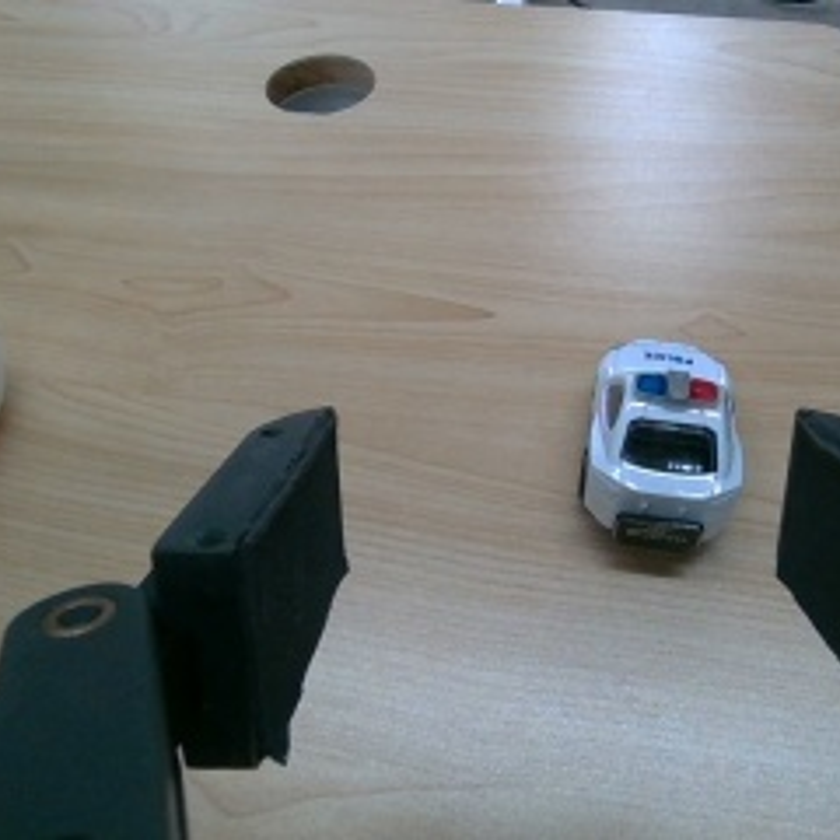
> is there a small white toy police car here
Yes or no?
Yes.
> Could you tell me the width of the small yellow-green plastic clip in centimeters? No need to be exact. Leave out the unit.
Not found.
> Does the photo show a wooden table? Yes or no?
Yes.
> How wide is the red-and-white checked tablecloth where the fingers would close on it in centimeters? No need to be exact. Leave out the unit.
Not found.
